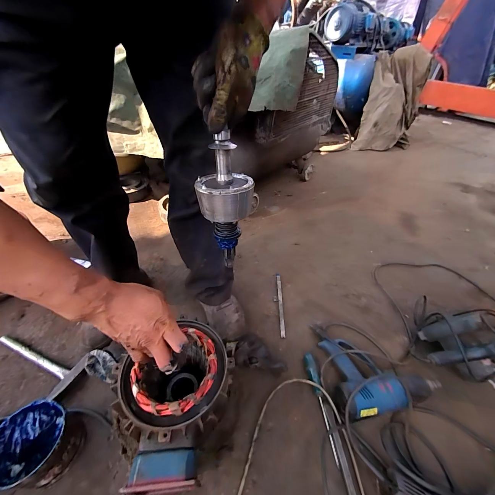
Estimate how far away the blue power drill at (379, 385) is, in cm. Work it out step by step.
Edges: (318, 344), (431, 394)
Physical size across the view ≈ 32.3 cm
Size in the image = sqrt((431 - 318)^2 + (394 - 344)^2) = 124 px
Focal length ≈ 230 px
Distance from the camera = focal length * physical size / size in the image = 230 * 32.3 / 124 = 59.9 cm
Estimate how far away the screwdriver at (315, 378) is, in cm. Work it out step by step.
Edges: (308, 352), (338, 468)
Physical size across the view ≈ 29.2 cm
Size in the image = sqrt((338 - 308)^2 + (468 - 352)^2) = 120 px
Distance from the camera = focal length * physical size / size in the image = 230 * 29.2 / 120 = 56.0 cm
